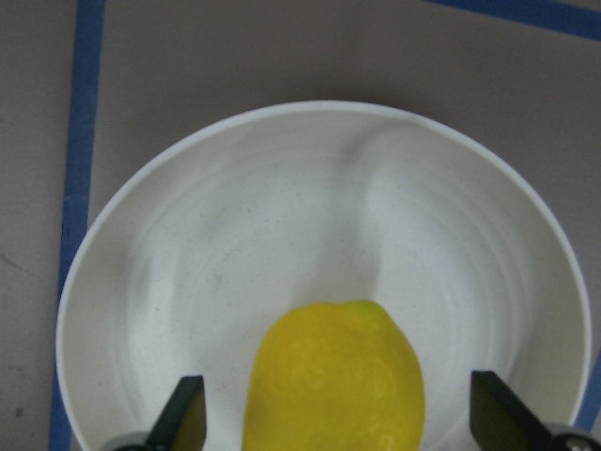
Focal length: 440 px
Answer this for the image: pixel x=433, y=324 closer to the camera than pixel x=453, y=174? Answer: No
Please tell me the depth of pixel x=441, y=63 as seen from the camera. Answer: Approx. 162 mm
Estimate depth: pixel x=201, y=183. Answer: Approx. 160 mm
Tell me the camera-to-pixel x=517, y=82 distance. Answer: Approx. 163 mm
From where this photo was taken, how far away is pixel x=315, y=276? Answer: Approx. 177 mm
